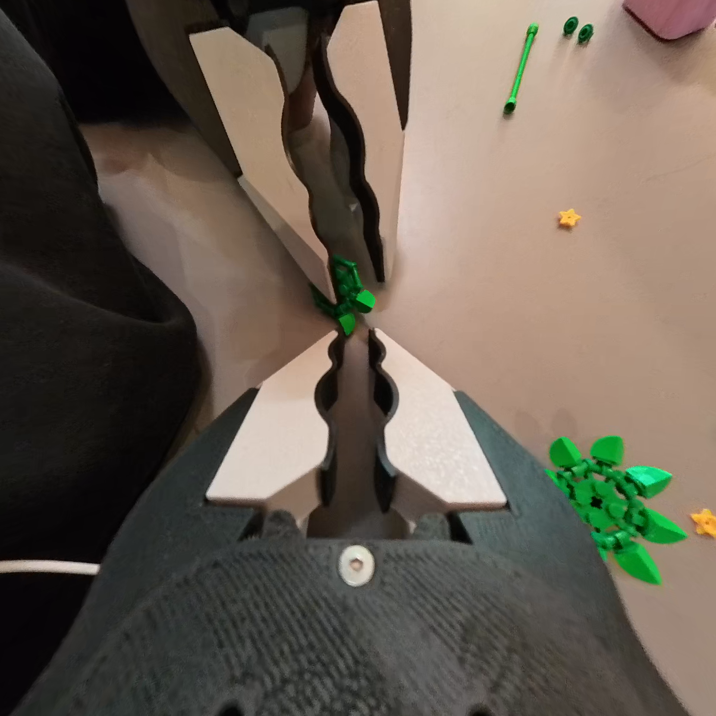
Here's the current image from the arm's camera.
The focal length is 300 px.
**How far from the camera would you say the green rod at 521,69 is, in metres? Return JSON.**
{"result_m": 0.186}

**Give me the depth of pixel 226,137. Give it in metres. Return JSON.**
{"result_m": 0.109}

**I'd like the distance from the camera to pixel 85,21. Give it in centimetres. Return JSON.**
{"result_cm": 17.7}

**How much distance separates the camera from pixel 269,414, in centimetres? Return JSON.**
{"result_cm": 8.4}

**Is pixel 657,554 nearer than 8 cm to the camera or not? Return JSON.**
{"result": false}

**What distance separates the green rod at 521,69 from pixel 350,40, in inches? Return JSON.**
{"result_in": 5.6}

